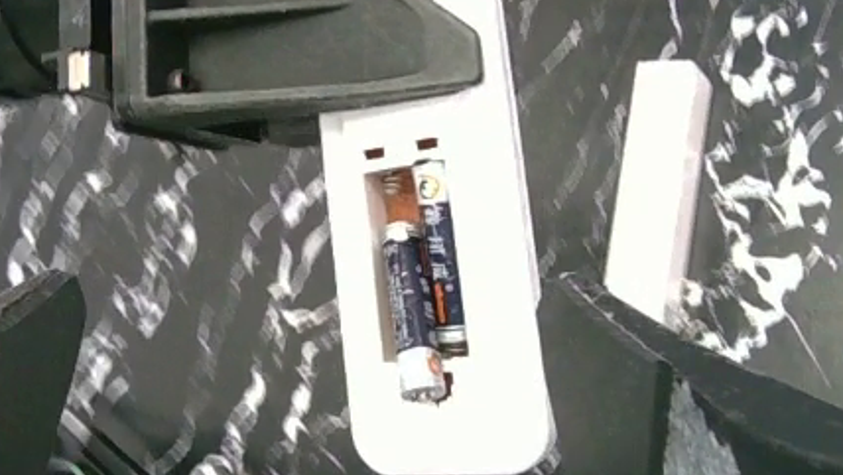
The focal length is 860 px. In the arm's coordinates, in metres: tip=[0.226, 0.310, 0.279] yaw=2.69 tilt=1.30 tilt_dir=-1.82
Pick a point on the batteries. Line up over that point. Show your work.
Batteries: pixel (424, 271)
Spot straight below the gripper: (463, 339)
Gap right in the image: about -0.007 m
Gap up in the image: about 0.016 m
Image right, in the arm's axes = (cos(yaw), sin(yaw)) = (cos(2.69), sin(2.69)) = (-0.900, 0.436)
Image up, in the arm's axes = (-sin(yaw), cos(yaw)) = (-0.436, -0.900)
Move = gap right * image right + gap up * image up = -0.007 * (-0.900, 0.436) + 0.016 * (-0.436, -0.900) = (-0.001, -0.017) m
New position = tip + move = (0.226, 0.310) + (-0.001, -0.017) = (0.225, 0.293) m
Length of the move = sqrt((-0.001)^2 + (-0.017)^2) = 0.017 m
Lined up before moving (within 0.02 m)? 0.017 < 0.02, so yes
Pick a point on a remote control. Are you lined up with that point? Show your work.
Remote control: pixel (509, 223)
Spot straight below the gripper: (463, 339)
Gap right in the image: about 0.014 m
Gap up in the image: about 0.024 m
Image right, in the arm's axes = (cos(yaw), sin(yaw)) = (cos(2.69), sin(2.69)) = (-0.900, 0.436)
Image up, in the arm's axes = (-sin(yaw), cos(yaw)) = (-0.436, -0.900)
Move = gap right * image right + gap up * image up = 0.014 * (-0.900, 0.436) + 0.024 * (-0.436, -0.900) = (-0.023, -0.015) m
New position = tip + move = (0.226, 0.310) + (-0.023, -0.015) = (0.203, 0.295) m
Length of the move = sqrt((-0.023)^2 + (-0.015)^2) = 0.027 m
Lined up (within 0.02 m)? 0.027 >= 0.02, so no
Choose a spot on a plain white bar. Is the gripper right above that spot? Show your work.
Plain white bar: pixel (662, 196)
Spot straight below the gripper: (463, 339)
Gap right in the image: about 0.001 m
Gap up in the image: about 0.085 m
Image right, in the arm's axes = (cos(yaw), sin(yaw)) = (cos(2.69), sin(2.69)) = (-0.900, 0.436)
Image up, in the arm's axes = (-sin(yaw), cos(yaw)) = (-0.436, -0.900)
Move = gap right * image right + gap up * image up = 0.001 * (-0.900, 0.436) + 0.085 * (-0.436, -0.900) = (-0.038, -0.076) m
New position = tip + move = (0.226, 0.310) + (-0.038, -0.076) = (0.188, 0.234) m
Length of the move = sqrt((-0.038)^2 + (-0.076)^2) = 0.085 m
Lined up (within 0.02 m)? 0.085 >= 0.02, so no
